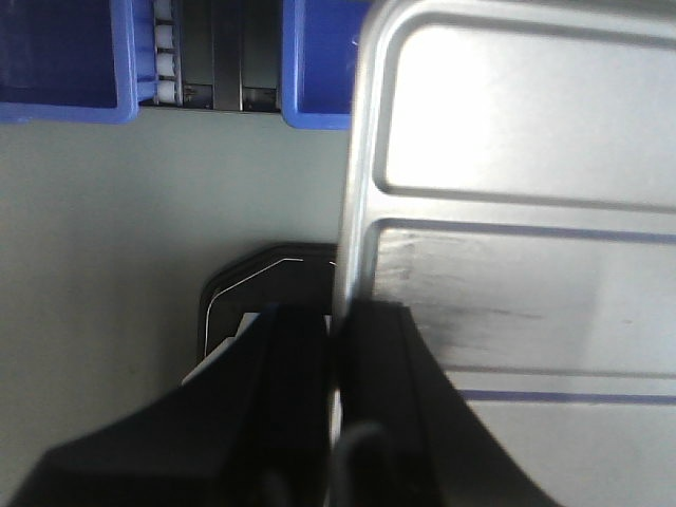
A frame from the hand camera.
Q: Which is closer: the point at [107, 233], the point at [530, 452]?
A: The point at [530, 452] is nearer the lens.
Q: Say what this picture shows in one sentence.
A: It shows a close view from above of a grey divided tray beside dark gripper parts, with blue bins at the top and a plain floor below.
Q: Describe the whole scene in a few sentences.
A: A pale grey tray with raised rims and divided sections fills the right side of the view, above a plain grey-green floor. Parts of blue bins sit along the top edge, with a metal strip and a column of small white rollers between them. Dark, blurry gripper parts reach in from the bottom, near a black object with a thin pale line along its edge.
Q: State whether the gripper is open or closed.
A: The gripper looks closed, or nearly so, around the tray's rim.
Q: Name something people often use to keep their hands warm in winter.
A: Gloves or mittens
